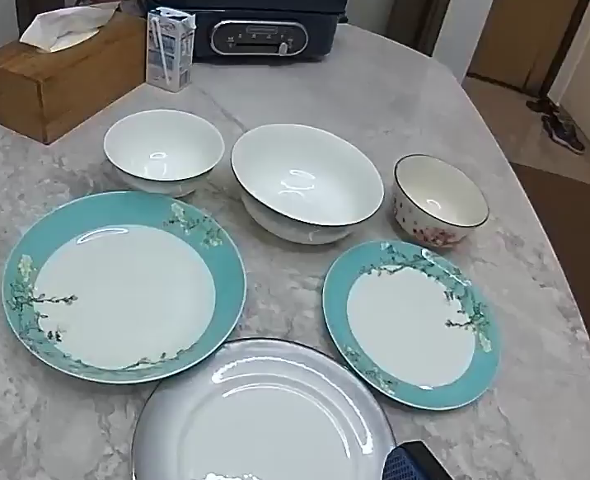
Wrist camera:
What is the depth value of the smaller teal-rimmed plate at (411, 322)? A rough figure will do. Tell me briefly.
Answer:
I'd estimate 21 inches.
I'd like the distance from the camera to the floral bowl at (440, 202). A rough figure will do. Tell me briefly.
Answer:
It's roughly 26 inches from the lens.
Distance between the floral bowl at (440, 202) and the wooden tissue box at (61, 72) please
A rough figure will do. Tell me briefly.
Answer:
approx 20 inches
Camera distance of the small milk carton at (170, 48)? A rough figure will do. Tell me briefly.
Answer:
The camera is 28 inches from the small milk carton at (170, 48).
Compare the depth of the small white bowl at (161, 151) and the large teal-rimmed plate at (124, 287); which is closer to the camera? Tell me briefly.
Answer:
Should be the large teal-rimmed plate.
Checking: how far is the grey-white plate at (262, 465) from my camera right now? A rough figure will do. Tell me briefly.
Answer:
It's 15 inches away.
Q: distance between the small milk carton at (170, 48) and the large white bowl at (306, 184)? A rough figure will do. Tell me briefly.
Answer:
roughly 11 inches
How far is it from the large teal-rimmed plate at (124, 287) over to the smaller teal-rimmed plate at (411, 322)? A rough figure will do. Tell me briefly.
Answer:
Around 12 inches, point to point.
